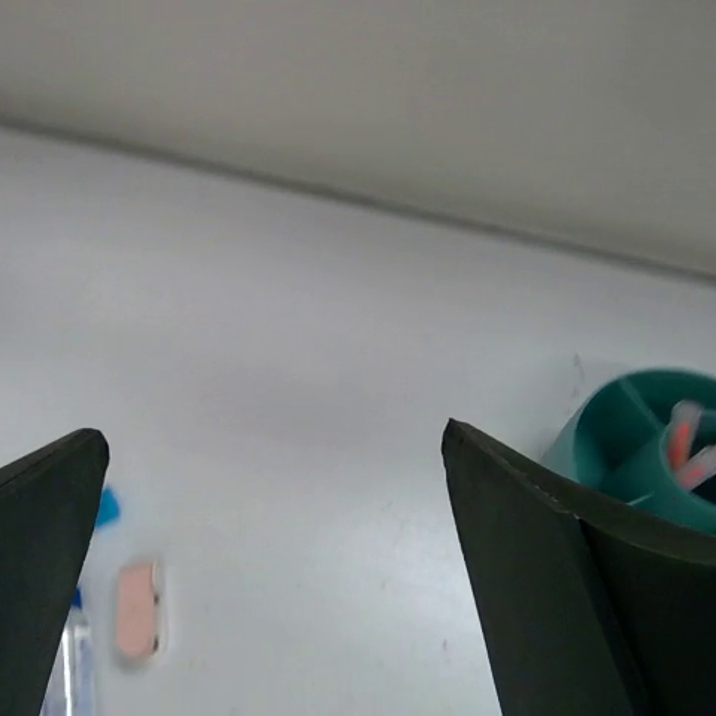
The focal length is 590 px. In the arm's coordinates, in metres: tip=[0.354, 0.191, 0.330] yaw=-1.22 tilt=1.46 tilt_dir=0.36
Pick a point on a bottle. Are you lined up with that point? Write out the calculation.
Bottle: at (70, 692)
Spot straight below the gripper: (315, 635)
Gap right in the image: about -0.164 m
Gap up in the image: about -0.034 m
Image right, in the arm's axes = (cos(yaw), sin(yaw)) = (cos(-1.22), sin(-1.22)) = (0.344, -0.939)
Image up, in the arm's axes = (-sin(yaw), cos(yaw)) = (0.939, 0.344)
Move = gap right * image right + gap up * image up = -0.164 * (0.344, -0.939) + (-0.034) * (0.939, 0.344) = (-0.088, 0.142) m
New position = tip + move = (0.354, 0.191) + (-0.088, 0.142) = (0.266, 0.333) m
Distance to move = sqrt((-0.088)^2 + 0.142^2) = 0.167 m
Lined up (within 0.02 m)? 0.167 >= 0.02, so no
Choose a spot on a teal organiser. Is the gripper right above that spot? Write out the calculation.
Teal organiser: at (610, 446)
Spot straight below the gripper: (315, 635)
Gap right in the image: about 0.205 m
Gap up in the image: about 0.103 m
Image right, in the arm's axes = (cos(yaw), sin(yaw)) = (cos(-1.22), sin(-1.22)) = (0.344, -0.939)
Image up, in the arm's axes = (-sin(yaw), cos(yaw)) = (0.939, 0.344)
Move = gap right * image right + gap up * image up = 0.205 * (0.344, -0.939) + 0.103 * (0.939, 0.344) = (0.167, -0.157) m
New position = tip + move = (0.354, 0.191) + (0.167, -0.157) = (0.521, 0.034) m
Distance to move = sqrt(0.167^2 + (-0.157)^2) = 0.229 m
Lined up (within 0.02 m)? 0.229 >= 0.02, so no
